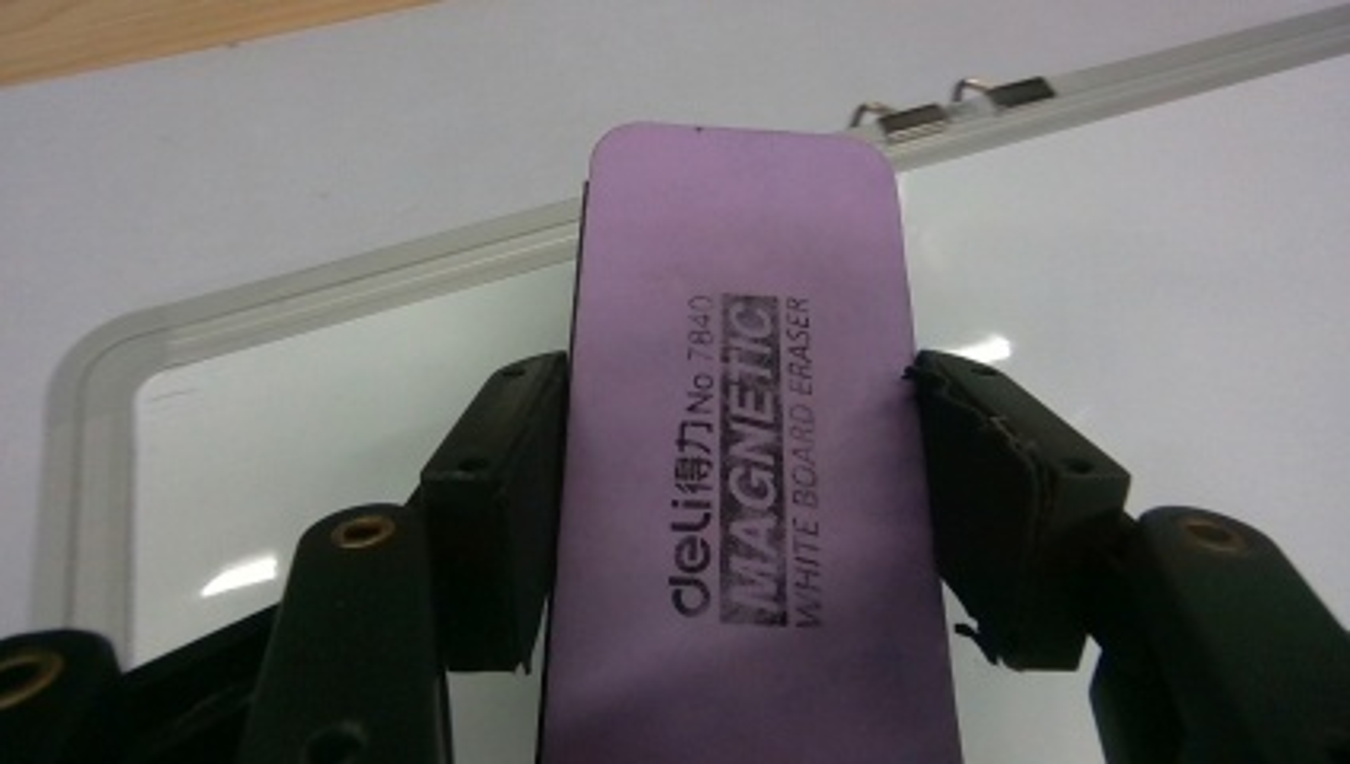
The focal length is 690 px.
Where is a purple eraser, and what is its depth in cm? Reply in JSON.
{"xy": [746, 638], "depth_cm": 7.6}
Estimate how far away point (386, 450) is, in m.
0.148
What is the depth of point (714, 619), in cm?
7.7
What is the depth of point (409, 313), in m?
0.163
